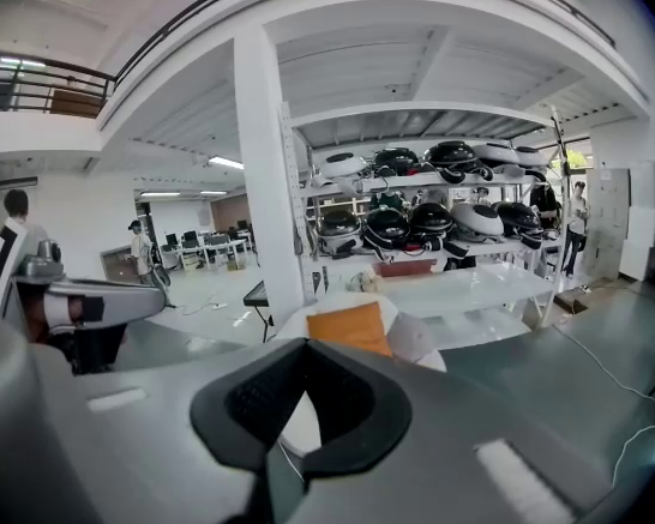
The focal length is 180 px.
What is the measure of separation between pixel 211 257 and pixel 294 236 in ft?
17.15

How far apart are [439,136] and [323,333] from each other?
5.662ft

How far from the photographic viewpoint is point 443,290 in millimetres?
1287

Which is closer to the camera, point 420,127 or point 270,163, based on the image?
point 270,163

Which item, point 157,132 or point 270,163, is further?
point 157,132

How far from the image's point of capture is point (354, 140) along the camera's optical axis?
4.291 ft

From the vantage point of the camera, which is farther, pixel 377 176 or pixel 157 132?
pixel 157 132

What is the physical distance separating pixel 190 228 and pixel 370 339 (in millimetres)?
6421

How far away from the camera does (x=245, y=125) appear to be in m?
0.79

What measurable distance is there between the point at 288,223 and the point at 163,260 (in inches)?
244.09

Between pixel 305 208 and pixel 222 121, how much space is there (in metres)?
2.35

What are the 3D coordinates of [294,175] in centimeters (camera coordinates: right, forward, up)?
(-18.1, 94.7, 49.0)

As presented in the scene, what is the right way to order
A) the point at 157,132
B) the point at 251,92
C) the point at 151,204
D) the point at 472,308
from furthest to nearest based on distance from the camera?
the point at 151,204 → the point at 157,132 → the point at 472,308 → the point at 251,92

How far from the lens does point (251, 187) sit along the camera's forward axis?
0.90m

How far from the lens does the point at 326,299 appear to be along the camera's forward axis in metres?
1.06

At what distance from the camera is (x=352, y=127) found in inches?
41.11

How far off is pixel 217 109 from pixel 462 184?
2.75m

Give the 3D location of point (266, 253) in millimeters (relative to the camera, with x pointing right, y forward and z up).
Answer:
(-352, 1014, 48)

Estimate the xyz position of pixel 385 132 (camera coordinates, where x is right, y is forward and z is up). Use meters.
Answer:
(0.465, 1.177, 0.975)

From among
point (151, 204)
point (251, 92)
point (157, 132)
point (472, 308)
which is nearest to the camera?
point (251, 92)

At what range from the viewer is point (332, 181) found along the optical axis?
0.93m

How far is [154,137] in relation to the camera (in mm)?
1630

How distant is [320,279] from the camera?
1.71 metres
